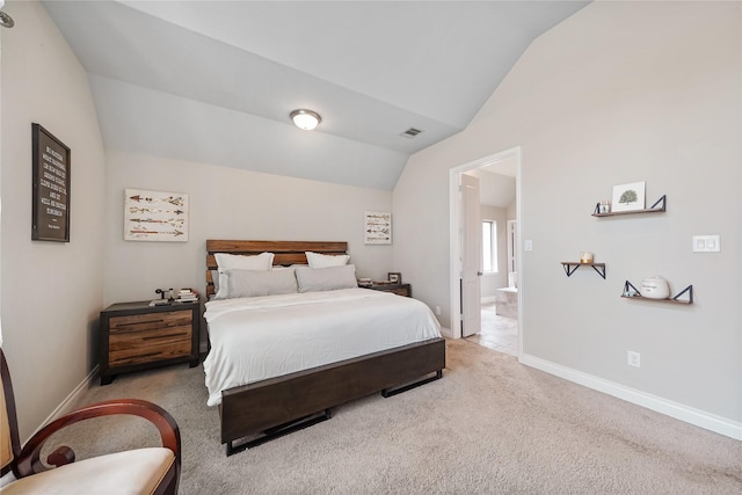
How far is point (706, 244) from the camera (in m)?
1.920
